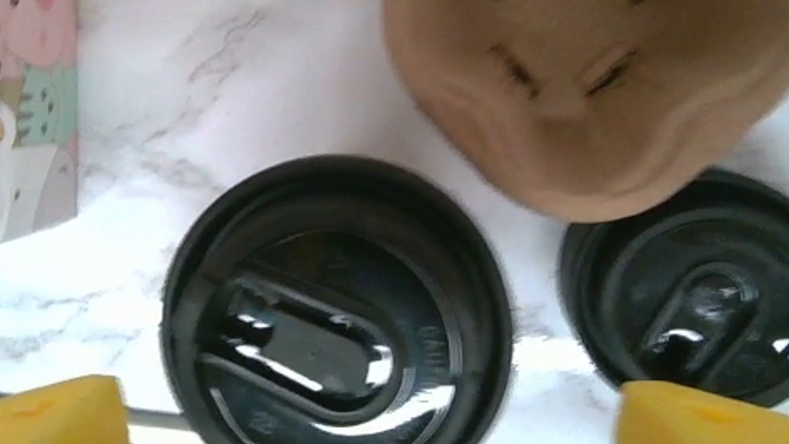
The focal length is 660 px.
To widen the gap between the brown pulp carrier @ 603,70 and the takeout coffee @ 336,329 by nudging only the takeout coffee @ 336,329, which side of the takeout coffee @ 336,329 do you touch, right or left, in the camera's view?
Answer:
Right
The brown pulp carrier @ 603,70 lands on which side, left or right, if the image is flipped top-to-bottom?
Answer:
Right
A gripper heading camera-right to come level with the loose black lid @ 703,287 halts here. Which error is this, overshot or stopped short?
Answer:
Stopped short
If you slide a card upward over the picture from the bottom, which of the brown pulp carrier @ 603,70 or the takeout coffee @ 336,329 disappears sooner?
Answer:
The takeout coffee
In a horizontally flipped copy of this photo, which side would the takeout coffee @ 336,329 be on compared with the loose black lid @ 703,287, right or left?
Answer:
Right
